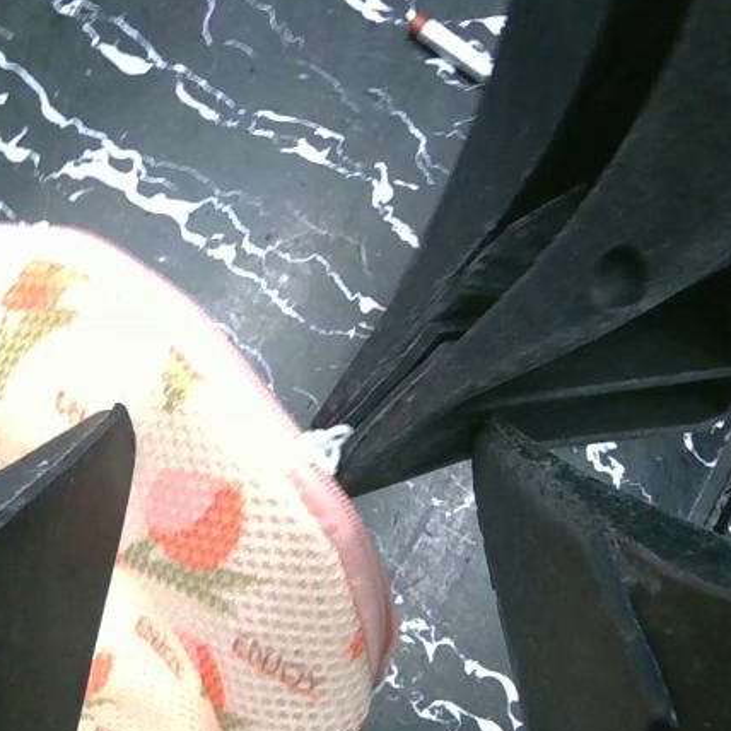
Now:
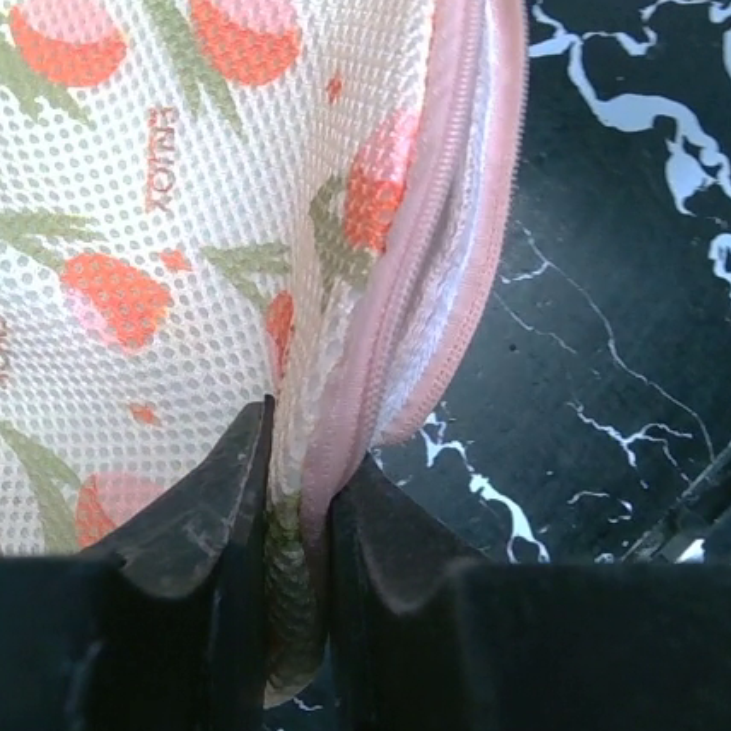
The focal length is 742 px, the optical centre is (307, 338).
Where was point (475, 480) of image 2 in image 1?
[468, 665]
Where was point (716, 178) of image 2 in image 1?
hidden
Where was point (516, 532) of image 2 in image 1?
[510, 697]
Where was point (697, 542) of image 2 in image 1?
hidden
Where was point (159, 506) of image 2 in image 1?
on the gripper
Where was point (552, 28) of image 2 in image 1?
hidden
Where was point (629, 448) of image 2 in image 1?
hidden
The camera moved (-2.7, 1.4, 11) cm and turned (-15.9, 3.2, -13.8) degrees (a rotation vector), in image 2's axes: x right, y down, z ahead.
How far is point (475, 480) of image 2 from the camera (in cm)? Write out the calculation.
In image 1: (468, 665)
Lens distortion: small
With the camera's turn undone = (468, 665) rotated by (15.9, -3.2, 13.8) degrees = (362, 462)
Shift in x = 362 - 475 = -113 px
Pixels from centre = 362 - 307 = 55 px
Depth = (focal length × move right - pixels from centre × move ahead) / shift = (742 × (-2.7) - 55 × 11) / (-113) = (-2003.4 - 605) / (-113) = -2608.4 / (-113) = 23.1 cm
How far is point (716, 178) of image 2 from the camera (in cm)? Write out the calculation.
In image 1: hidden, so can't triangulate
Depth ≈ 23.4 cm
